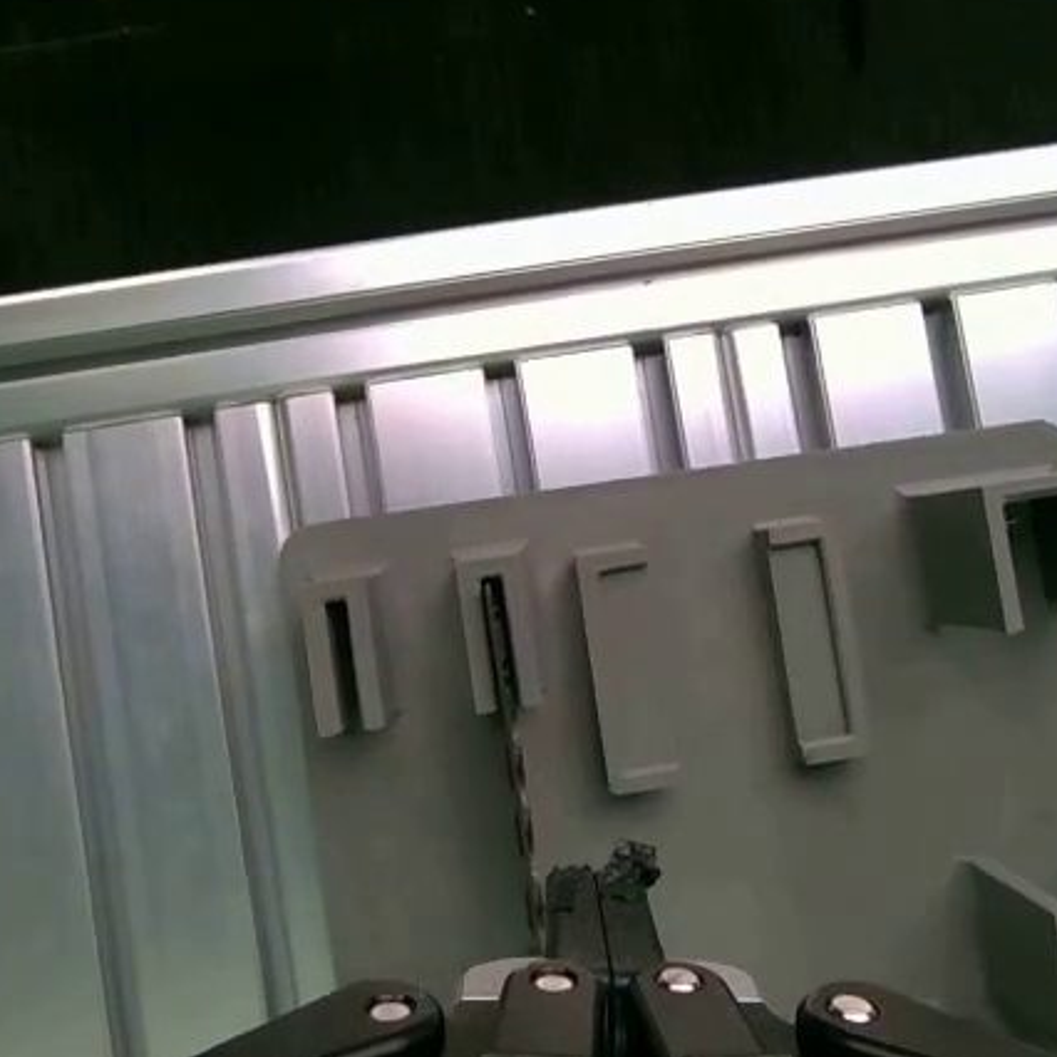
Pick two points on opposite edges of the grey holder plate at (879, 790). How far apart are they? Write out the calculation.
Actual size ~ 13.6 cm
Edges: (712, 471), (788, 1007)
Size in the image = sqrt((788 - 712)**2 + (1007 - 471)**2) = 541 px
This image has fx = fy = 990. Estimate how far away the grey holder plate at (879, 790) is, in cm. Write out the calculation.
Depth = focal length * actual size / size in the image = 990 * 13.6 / 541 = 24.9 cm
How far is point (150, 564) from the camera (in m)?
0.25
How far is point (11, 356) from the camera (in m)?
0.25
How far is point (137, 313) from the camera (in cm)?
25.3
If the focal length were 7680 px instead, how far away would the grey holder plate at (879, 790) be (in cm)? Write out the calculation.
Depth = focal length * actual size / size in the image = 7680 * 13.6 / 541 = 193.1 cm
